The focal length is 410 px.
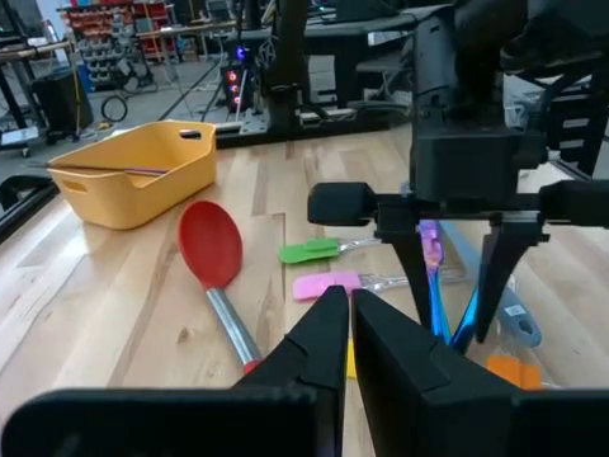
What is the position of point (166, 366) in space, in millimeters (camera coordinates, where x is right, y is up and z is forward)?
(-92, -92, 274)

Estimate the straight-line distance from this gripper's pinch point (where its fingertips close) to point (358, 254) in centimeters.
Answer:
27.8

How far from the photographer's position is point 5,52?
9.546 ft

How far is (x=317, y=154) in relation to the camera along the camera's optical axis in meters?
0.585

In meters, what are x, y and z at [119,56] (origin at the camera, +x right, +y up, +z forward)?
(-1.669, 1.554, 3.725)

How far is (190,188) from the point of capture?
20.64 inches

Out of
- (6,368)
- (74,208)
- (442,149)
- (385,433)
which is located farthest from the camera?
(74,208)

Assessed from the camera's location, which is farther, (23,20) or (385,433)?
(23,20)

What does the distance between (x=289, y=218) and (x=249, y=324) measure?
158mm

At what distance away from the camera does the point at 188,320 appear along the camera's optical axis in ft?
1.001

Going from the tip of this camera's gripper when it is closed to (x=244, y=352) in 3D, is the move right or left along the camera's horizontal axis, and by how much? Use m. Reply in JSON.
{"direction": "left", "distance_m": 0.052}

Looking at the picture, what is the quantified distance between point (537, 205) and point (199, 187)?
409 mm

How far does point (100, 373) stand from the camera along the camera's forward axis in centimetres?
27.8

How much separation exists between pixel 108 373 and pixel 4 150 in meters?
3.595

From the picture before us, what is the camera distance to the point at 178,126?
62.7 cm

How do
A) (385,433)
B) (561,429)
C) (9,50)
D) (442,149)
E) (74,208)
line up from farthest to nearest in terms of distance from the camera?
(9,50), (74,208), (442,149), (385,433), (561,429)

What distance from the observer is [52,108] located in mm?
3204

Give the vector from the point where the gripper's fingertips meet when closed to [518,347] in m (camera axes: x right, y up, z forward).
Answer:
(0.133, -0.060, 0.165)

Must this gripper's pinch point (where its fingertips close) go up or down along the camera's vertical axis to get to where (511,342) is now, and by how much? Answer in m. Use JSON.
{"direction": "down", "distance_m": 0.058}

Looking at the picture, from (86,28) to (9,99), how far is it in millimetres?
905

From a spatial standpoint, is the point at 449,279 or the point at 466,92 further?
the point at 449,279

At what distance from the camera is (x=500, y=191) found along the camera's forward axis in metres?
0.215

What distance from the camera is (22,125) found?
331.7 centimetres

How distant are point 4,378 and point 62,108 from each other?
352.8 cm

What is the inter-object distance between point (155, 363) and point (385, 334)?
9.54 inches

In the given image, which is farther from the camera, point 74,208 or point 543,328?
point 74,208

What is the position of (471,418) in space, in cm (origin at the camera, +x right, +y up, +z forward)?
(1.8, -2.1, 4.4)
